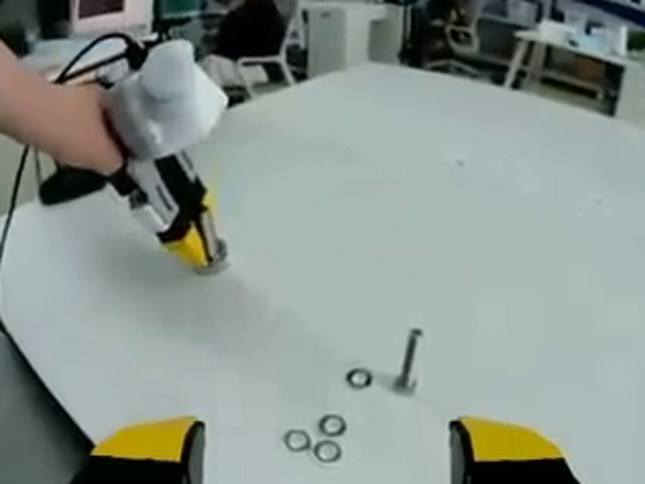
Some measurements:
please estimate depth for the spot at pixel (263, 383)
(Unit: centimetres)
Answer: 30.9 centimetres
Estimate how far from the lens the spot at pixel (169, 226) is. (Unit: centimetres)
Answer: 34.8 centimetres
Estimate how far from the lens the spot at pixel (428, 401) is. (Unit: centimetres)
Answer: 29.4 centimetres
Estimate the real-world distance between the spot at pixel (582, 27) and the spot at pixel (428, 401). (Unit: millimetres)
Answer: 5462 millimetres
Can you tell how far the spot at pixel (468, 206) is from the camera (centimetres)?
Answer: 52.3 centimetres
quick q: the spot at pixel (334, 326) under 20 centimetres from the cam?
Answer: no
